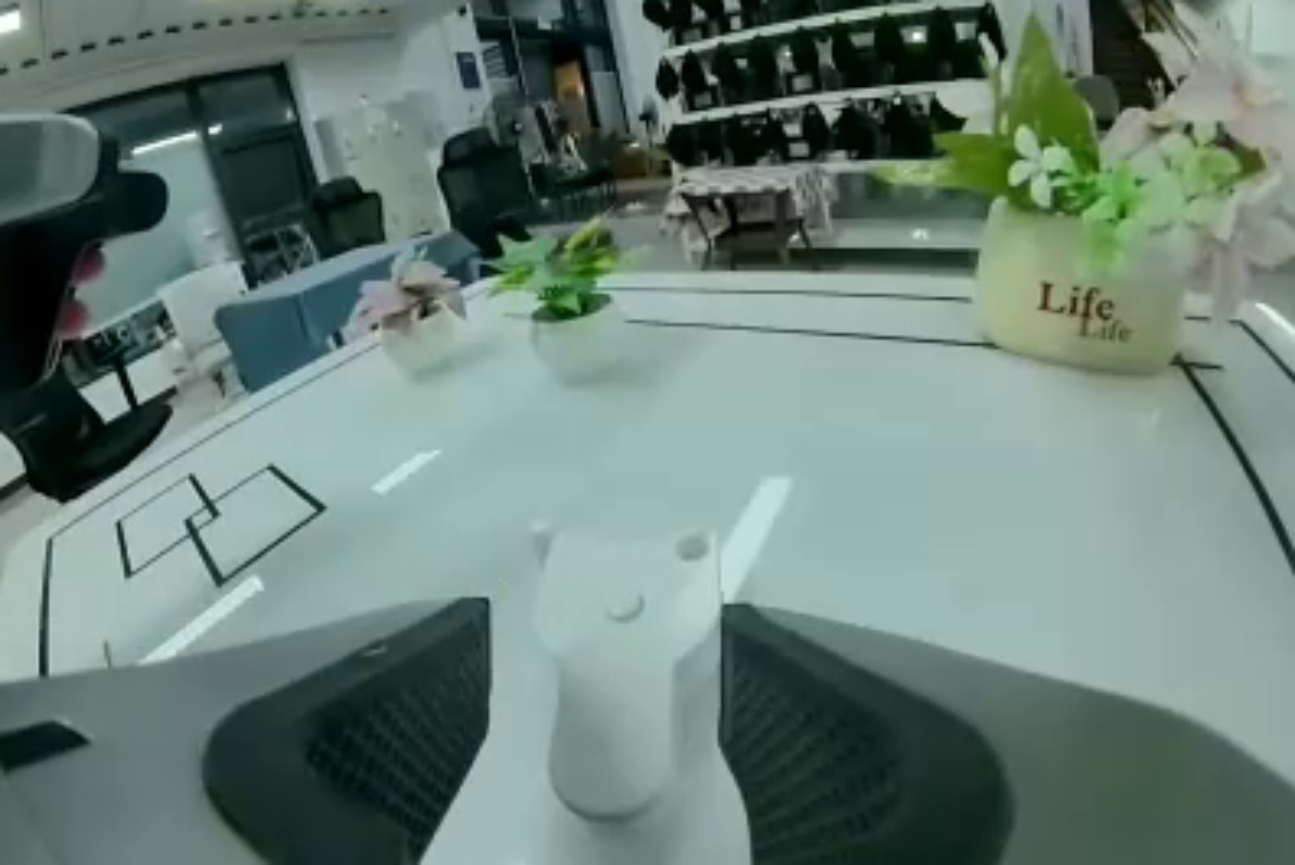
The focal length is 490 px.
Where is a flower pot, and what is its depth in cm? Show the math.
Position in the image: (575, 347)
Edge pixels: (538, 355), (620, 333)
Span in the image = √((620 − 538)² + (355 − 333)²) = 85 px
True span ≈ 5.1 cm
Distance = focal length × true span ÷ span in the image = 490 × 5.1 ÷ 85 = 29.4 cm
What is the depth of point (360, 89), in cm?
407.8
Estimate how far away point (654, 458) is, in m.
0.225
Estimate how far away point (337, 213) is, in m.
2.785
